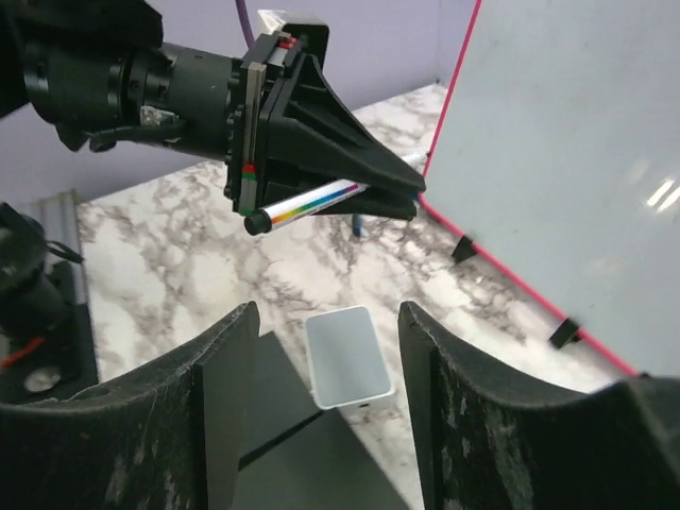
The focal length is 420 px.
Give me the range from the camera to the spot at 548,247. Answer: 39.7 cm.
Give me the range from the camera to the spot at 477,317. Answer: 43.0 cm.
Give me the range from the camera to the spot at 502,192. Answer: 43.3 cm.
